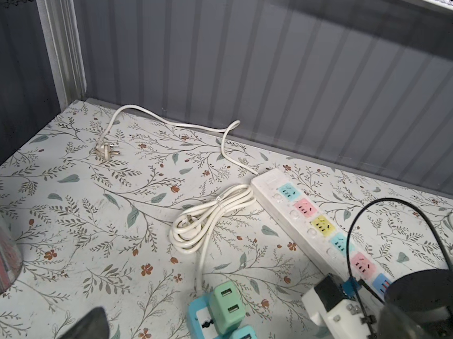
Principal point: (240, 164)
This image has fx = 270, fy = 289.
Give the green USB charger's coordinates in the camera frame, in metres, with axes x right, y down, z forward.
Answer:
(-0.018, 0.140, 0.296)
